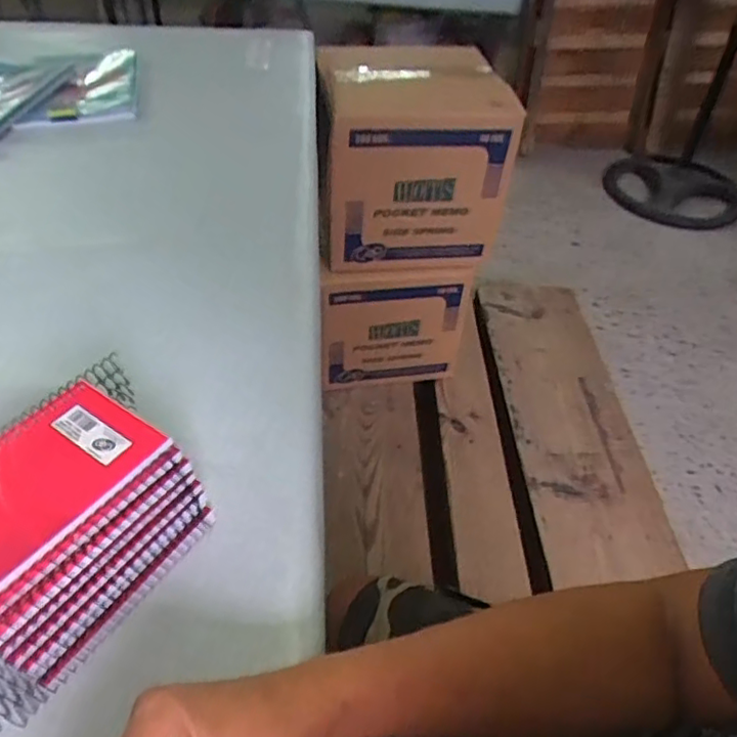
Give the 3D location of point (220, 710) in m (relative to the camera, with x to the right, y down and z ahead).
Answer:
(-0.065, 0.150, 0.272)

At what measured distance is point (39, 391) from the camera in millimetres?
471

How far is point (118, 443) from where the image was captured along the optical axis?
35.3 cm

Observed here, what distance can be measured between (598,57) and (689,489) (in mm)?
1570

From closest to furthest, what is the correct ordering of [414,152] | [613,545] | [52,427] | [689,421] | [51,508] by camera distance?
[51,508]
[52,427]
[414,152]
[613,545]
[689,421]

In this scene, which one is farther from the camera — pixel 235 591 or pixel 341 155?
pixel 341 155

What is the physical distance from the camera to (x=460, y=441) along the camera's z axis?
125.7cm

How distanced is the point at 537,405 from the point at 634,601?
992 mm

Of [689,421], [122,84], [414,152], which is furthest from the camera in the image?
[689,421]

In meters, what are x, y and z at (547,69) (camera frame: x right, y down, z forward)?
(0.589, -0.987, 2.048)

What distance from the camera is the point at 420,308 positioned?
3.944ft

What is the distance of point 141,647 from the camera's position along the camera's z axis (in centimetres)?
34.9

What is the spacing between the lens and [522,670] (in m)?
0.324

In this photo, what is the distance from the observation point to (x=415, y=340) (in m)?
1.259

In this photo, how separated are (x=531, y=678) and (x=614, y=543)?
876 millimetres

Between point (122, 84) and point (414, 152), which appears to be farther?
point (414, 152)

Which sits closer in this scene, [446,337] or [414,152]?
[414,152]

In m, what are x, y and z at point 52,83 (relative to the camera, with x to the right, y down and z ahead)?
(-0.417, -0.377, 0.820)

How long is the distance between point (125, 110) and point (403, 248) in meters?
0.495

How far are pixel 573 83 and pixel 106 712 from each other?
2.428m

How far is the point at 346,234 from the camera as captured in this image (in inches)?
42.28

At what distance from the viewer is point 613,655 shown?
32.4 cm

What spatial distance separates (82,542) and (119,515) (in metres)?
0.023
